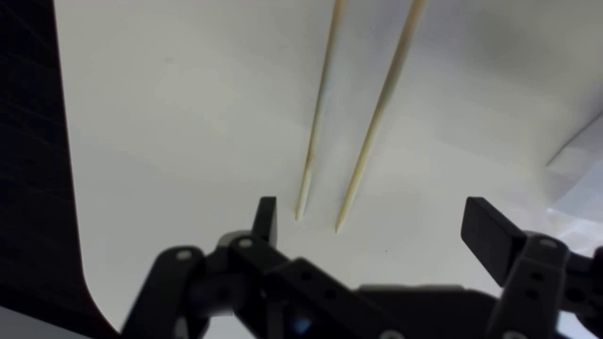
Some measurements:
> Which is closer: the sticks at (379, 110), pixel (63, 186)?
the sticks at (379, 110)
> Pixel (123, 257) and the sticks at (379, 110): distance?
roughly 23.1 centimetres
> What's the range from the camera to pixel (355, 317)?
roughly 7.5 centimetres
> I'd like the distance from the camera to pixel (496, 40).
roughly 15.5 centimetres
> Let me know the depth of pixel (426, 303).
roughly 9.0 centimetres
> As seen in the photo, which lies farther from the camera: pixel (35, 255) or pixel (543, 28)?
pixel (35, 255)
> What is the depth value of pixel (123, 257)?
roughly 27.7 centimetres
